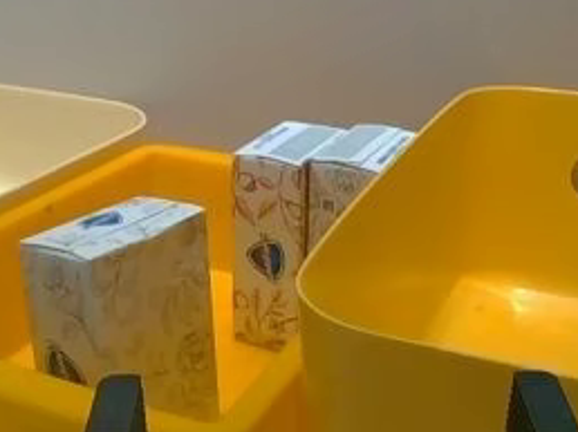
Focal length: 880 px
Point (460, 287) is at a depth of 0.49 m.
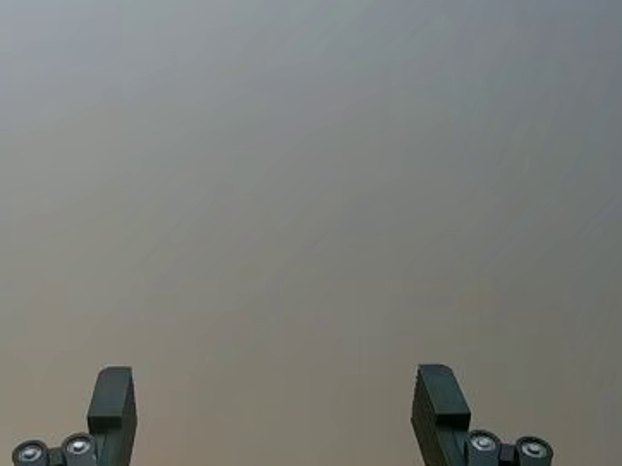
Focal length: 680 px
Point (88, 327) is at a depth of 0.45 m.
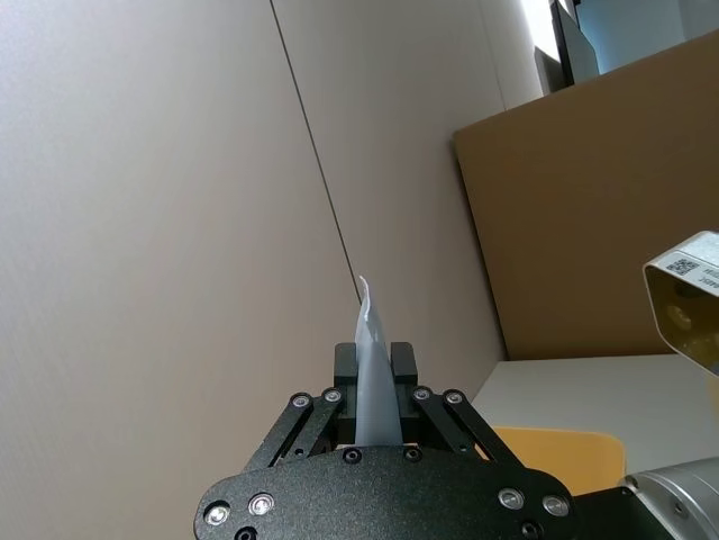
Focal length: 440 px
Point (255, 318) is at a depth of 0.46 m.
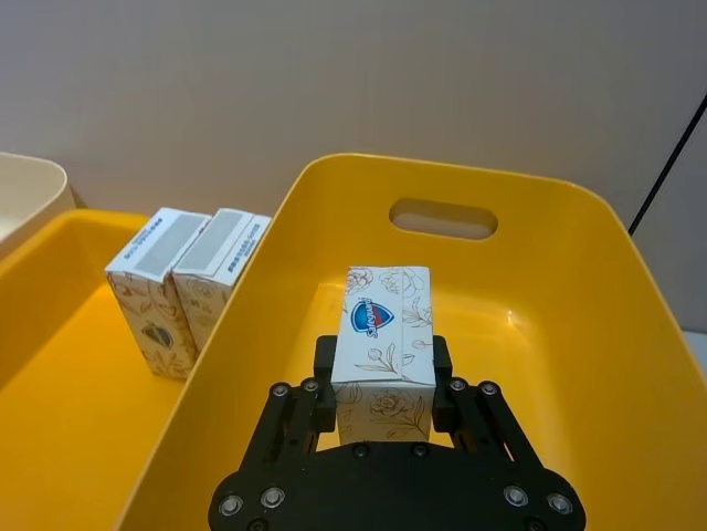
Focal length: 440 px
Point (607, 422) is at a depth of 0.23 m.
